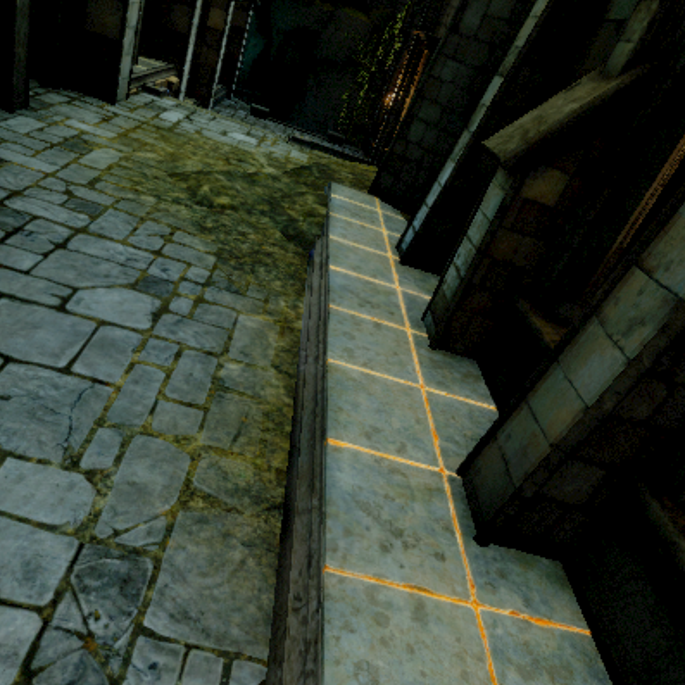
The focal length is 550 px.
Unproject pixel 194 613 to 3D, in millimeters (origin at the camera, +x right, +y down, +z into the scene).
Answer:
(-808, 1467, 2929)

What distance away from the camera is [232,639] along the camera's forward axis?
288 cm

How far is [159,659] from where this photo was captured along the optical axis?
267 centimetres

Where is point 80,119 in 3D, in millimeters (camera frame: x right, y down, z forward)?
(-4734, -3993, 9659)

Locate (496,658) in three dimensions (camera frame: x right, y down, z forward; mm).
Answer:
(822, 1712, 3040)

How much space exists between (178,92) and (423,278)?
12735 millimetres

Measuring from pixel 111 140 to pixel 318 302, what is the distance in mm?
5547

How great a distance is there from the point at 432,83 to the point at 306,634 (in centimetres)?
922

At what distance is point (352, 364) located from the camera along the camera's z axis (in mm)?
5133

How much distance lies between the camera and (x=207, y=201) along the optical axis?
8261mm

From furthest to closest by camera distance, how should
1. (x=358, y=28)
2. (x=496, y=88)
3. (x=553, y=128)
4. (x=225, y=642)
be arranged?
(x=358, y=28) → (x=496, y=88) → (x=553, y=128) → (x=225, y=642)

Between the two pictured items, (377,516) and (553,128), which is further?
(553,128)

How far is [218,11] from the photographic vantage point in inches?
820

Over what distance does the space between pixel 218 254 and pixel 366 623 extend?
5007mm

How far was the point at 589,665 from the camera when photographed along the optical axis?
3230 mm

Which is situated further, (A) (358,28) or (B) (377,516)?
(A) (358,28)

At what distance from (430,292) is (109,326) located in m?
4.20

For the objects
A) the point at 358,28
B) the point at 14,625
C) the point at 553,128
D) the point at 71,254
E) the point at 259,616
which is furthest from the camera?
the point at 358,28

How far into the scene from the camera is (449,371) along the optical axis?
18.7 feet

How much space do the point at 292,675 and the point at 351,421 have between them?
195 centimetres

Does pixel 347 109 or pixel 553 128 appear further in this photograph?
pixel 347 109

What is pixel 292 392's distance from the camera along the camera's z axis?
4946 mm

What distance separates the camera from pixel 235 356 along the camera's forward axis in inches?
202
